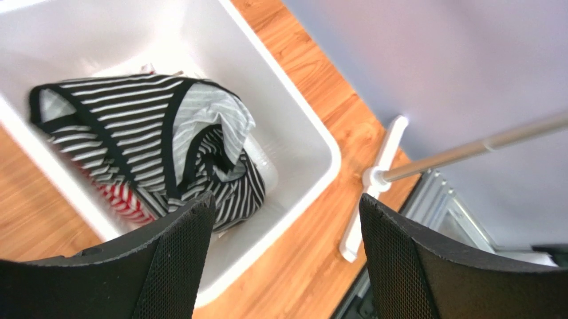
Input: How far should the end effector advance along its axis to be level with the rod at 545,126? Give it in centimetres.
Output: 17.5 centimetres
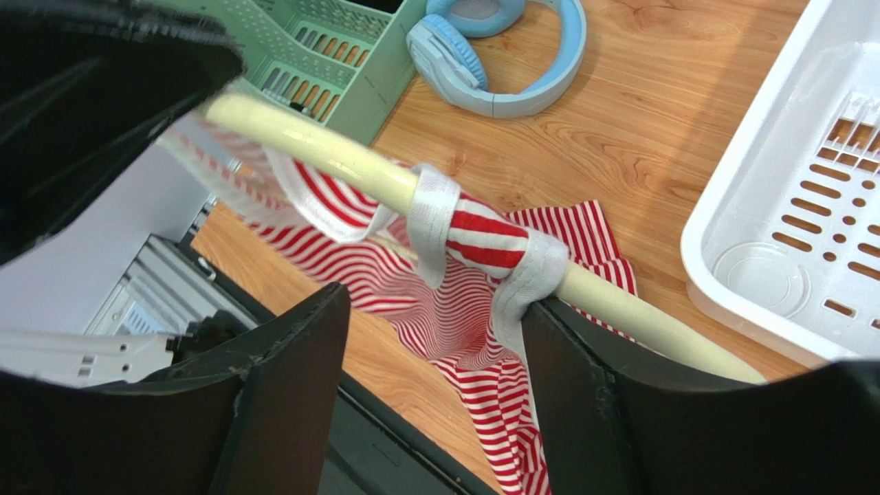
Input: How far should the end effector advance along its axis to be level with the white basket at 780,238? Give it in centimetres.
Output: 17.6 centimetres
